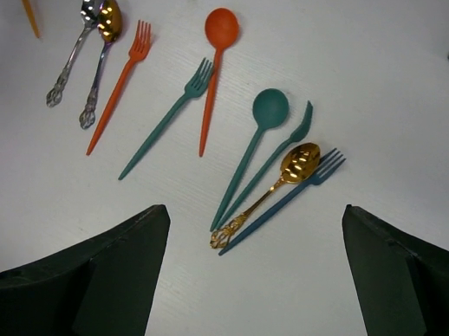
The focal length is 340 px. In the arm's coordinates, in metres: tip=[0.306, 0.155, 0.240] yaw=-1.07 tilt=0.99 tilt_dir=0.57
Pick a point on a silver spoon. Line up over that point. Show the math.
Silver spoon: pixel (75, 45)
Where the gripper would land: (279, 210)
Offset right in the picture ≈ -0.257 m
Offset up in the picture ≈ 0.208 m
Picture right, in the arm's axes = (cos(yaw), sin(yaw)) = (cos(-1.07), sin(-1.07)) = (0.480, -0.877)
Picture up, in the arm's axes = (-sin(yaw), cos(yaw)) = (0.877, 0.480)
Move = offset right * picture right + offset up * picture up = -0.257 * (0.480, -0.877) + 0.208 * (0.877, 0.480) = (0.059, 0.325) m
New position = tip + move = (0.306, 0.155) + (0.059, 0.325) = (0.365, 0.480) m
Distance to move = sqrt(0.059^2 + 0.325^2) = 0.330 m
Lined up before moving (within 0.02 m)? 0.330 >= 0.02, so no
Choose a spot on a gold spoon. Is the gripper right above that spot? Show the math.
Gold spoon: pixel (278, 184)
Where the gripper would land: (279, 210)
Offset right in the picture ≈ -0.001 m
Offset up in the picture ≈ 0.029 m
Picture right, in the arm's axes = (cos(yaw), sin(yaw)) = (cos(-1.07), sin(-1.07)) = (0.480, -0.877)
Picture up, in the arm's axes = (-sin(yaw), cos(yaw)) = (0.877, 0.480)
Move = offset right * picture right + offset up * picture up = -0.001 * (0.480, -0.877) + 0.029 * (0.877, 0.480) = (0.025, 0.015) m
New position = tip + move = (0.306, 0.155) + (0.025, 0.015) = (0.331, 0.170) m
Distance to move = sqrt(0.025^2 + 0.015^2) = 0.029 m
Lined up (within 0.02 m)? 0.029 >= 0.02, so no
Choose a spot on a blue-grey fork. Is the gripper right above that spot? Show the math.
Blue-grey fork: pixel (296, 193)
Where the gripper would land: (279, 210)
Offset right in the picture ≈ 0.018 m
Offset up in the picture ≈ 0.019 m
Picture right, in the arm's axes = (cos(yaw), sin(yaw)) = (cos(-1.07), sin(-1.07)) = (0.480, -0.877)
Picture up, in the arm's axes = (-sin(yaw), cos(yaw)) = (0.877, 0.480)
Move = offset right * picture right + offset up * picture up = 0.018 * (0.480, -0.877) + 0.019 * (0.877, 0.480) = (0.025, -0.007) m
New position = tip + move = (0.306, 0.155) + (0.025, -0.007) = (0.331, 0.148) m
Distance to move = sqrt(0.025^2 + (-0.007)^2) = 0.026 m
Lined up (within 0.02 m)? 0.026 >= 0.02, so no
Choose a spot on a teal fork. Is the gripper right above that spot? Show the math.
Teal fork: pixel (165, 118)
Where the gripper would land: (279, 210)
Offset right in the picture ≈ -0.132 m
Offset up in the picture ≈ 0.107 m
Picture right, in the arm's axes = (cos(yaw), sin(yaw)) = (cos(-1.07), sin(-1.07)) = (0.480, -0.877)
Picture up, in the arm's axes = (-sin(yaw), cos(yaw)) = (0.877, 0.480)
Move = offset right * picture right + offset up * picture up = -0.132 * (0.480, -0.877) + 0.107 * (0.877, 0.480) = (0.030, 0.167) m
New position = tip + move = (0.306, 0.155) + (0.030, 0.167) = (0.336, 0.322) m
Distance to move = sqrt(0.030^2 + 0.167^2) = 0.170 m
Lined up (within 0.02 m)? 0.170 >= 0.02, so no
